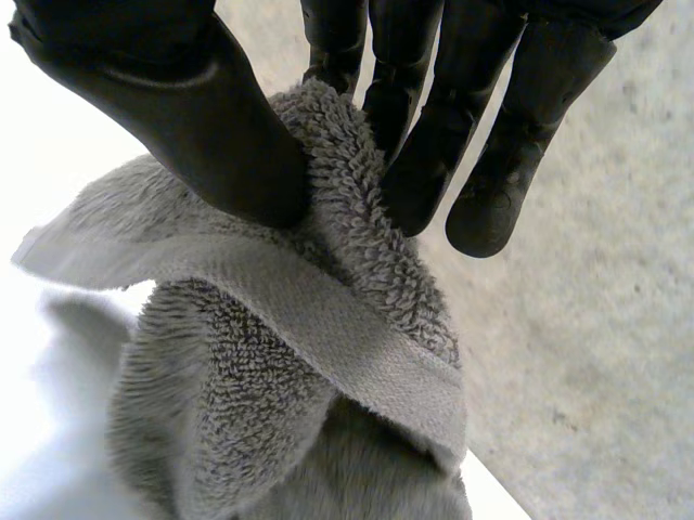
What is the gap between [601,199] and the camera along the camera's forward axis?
45.3cm

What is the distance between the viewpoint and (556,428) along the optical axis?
0.479 meters

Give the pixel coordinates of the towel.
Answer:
[325,356]

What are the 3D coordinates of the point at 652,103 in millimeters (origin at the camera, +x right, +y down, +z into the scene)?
(315, -156, 432)

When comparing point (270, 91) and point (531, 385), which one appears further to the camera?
point (270, 91)

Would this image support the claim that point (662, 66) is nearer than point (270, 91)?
Yes

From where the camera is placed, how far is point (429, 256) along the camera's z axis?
0.527 metres

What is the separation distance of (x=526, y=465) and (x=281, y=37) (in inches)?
24.98

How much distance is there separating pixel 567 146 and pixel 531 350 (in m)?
0.231

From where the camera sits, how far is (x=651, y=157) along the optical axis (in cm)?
43.4

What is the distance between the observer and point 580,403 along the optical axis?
469 mm

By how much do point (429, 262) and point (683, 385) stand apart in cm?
28.7

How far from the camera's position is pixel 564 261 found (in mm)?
470

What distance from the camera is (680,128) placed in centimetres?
42.4

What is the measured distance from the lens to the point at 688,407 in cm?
43.2

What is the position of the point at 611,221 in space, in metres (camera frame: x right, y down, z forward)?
(0.285, -0.037, 0.451)

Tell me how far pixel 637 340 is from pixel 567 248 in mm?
118
